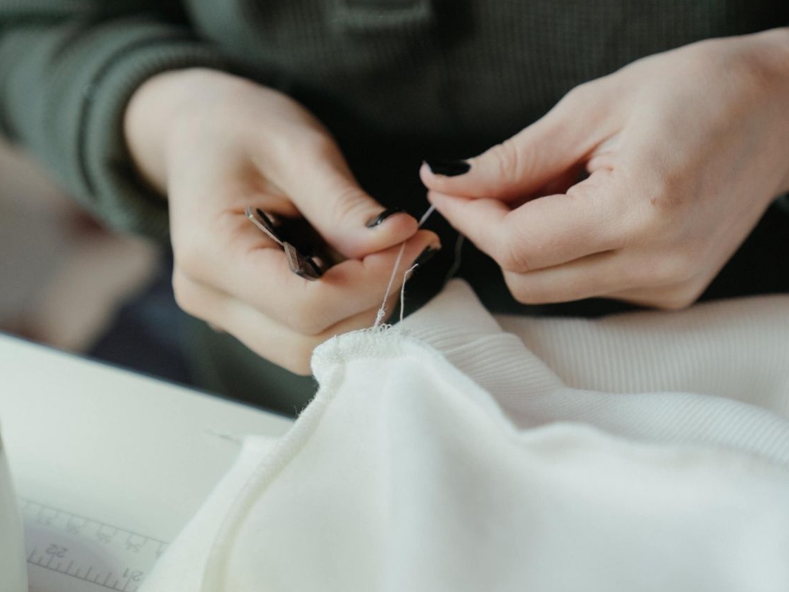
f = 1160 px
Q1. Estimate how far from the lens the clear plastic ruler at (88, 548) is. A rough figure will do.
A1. 413 mm.

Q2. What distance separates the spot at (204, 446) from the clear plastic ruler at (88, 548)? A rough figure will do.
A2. 57 mm.

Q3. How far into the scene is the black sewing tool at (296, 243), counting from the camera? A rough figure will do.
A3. 437 mm.

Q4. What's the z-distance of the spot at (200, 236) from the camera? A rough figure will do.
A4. 427 mm.

